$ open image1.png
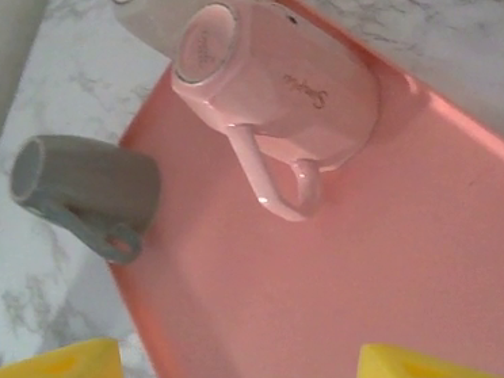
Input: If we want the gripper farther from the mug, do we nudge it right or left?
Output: left
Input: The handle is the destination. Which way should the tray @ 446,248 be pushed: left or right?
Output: left
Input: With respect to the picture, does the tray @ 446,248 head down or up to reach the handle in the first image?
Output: up
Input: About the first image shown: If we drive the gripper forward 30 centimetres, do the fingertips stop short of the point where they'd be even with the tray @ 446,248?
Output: no
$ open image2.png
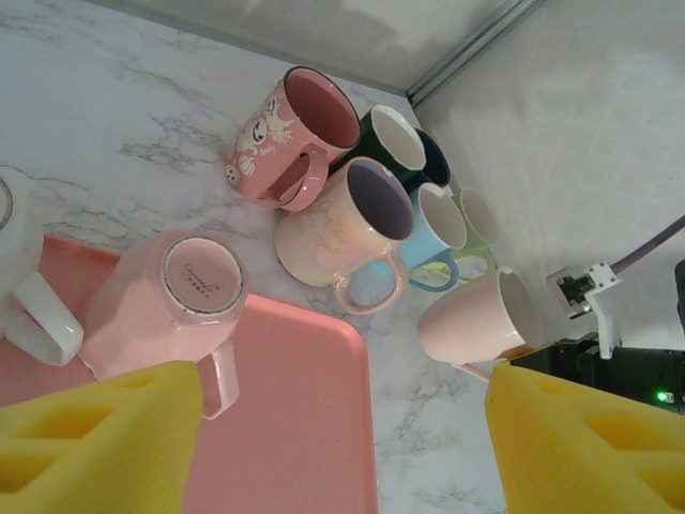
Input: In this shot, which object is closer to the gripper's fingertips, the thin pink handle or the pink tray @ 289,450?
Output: the thin pink handle
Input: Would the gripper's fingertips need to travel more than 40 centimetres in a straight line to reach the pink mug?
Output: no
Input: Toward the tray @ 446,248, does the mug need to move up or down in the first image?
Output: down
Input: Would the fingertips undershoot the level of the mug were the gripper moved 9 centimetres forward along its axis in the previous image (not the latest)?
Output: yes
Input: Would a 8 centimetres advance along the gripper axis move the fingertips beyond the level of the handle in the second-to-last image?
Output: no
